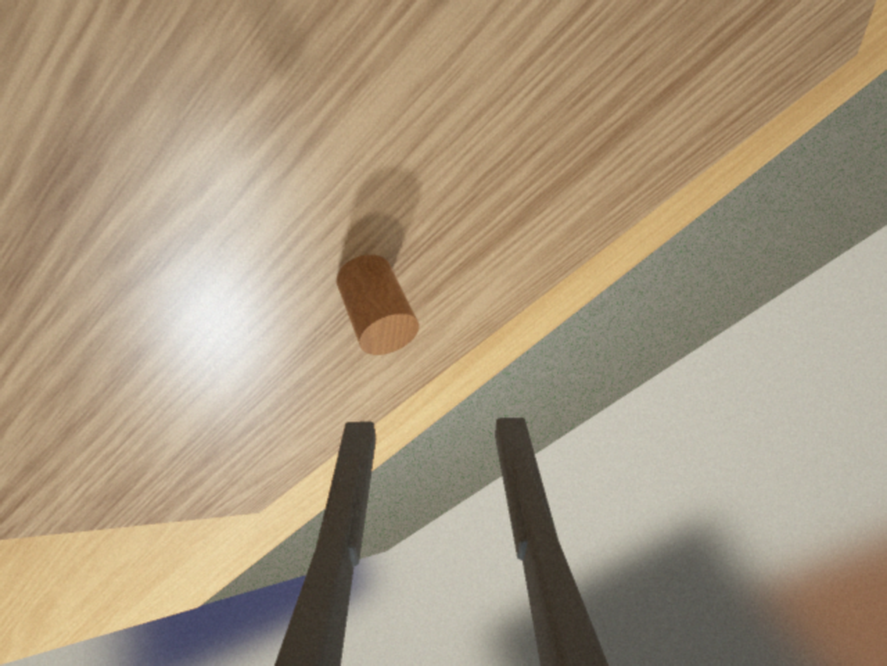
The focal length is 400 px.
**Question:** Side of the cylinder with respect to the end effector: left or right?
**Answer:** left

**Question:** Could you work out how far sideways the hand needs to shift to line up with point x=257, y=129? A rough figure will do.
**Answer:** left: 63 millimetres

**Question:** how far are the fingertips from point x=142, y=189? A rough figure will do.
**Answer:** 135 millimetres

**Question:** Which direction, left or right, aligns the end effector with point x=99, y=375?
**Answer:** left

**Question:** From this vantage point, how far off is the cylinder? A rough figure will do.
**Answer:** 192 millimetres

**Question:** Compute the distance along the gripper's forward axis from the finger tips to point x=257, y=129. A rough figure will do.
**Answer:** 70 millimetres

